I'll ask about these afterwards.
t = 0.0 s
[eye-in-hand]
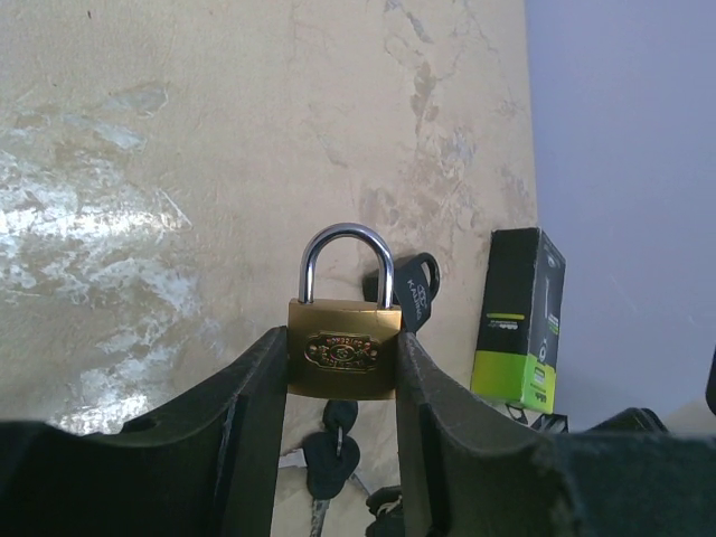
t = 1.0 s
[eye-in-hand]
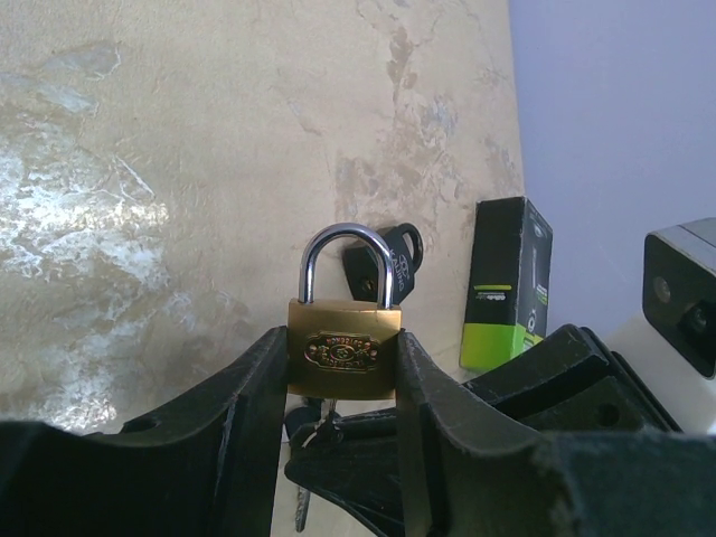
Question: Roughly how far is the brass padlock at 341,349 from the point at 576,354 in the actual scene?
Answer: about 3.5 inches

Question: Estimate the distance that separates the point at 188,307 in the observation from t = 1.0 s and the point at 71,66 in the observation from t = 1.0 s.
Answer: about 4.6 inches

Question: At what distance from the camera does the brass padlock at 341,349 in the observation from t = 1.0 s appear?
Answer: about 5.6 inches

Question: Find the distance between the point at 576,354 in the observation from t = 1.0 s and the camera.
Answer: about 6.3 inches

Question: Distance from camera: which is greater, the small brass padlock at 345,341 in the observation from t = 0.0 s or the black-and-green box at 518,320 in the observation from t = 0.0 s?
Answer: the black-and-green box

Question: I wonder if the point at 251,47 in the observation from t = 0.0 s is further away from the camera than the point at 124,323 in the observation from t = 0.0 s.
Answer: yes

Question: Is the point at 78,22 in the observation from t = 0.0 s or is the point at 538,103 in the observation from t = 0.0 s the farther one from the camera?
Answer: the point at 538,103 in the observation from t = 0.0 s

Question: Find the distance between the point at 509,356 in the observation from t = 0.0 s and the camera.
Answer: about 17.0 inches

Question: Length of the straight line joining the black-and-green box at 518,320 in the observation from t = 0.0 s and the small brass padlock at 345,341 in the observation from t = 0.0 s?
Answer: about 13.3 inches

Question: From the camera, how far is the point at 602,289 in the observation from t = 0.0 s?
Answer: about 24.5 inches

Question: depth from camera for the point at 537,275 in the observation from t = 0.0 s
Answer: about 17.8 inches

